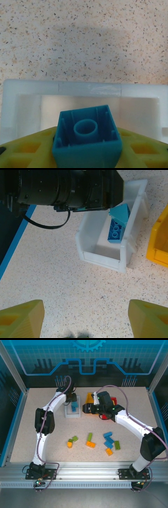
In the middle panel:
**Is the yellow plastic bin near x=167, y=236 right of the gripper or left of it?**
right

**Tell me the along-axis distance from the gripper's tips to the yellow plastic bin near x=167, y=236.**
19 centimetres

